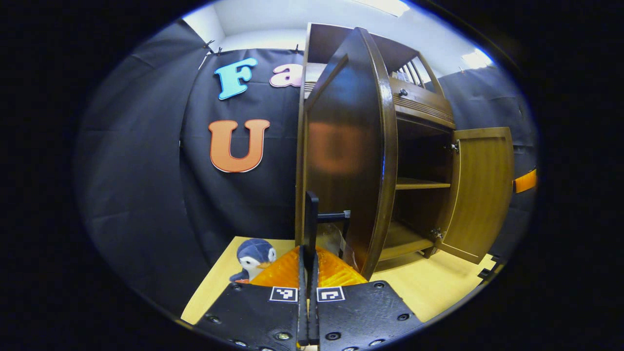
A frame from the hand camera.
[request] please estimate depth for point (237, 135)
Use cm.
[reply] 67.5 cm
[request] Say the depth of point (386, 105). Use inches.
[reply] 3.9 in
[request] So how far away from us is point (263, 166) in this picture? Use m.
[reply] 0.710 m
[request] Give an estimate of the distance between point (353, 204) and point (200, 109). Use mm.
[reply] 862 mm
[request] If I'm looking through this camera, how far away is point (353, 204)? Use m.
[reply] 0.145 m
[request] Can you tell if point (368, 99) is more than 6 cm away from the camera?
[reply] Yes
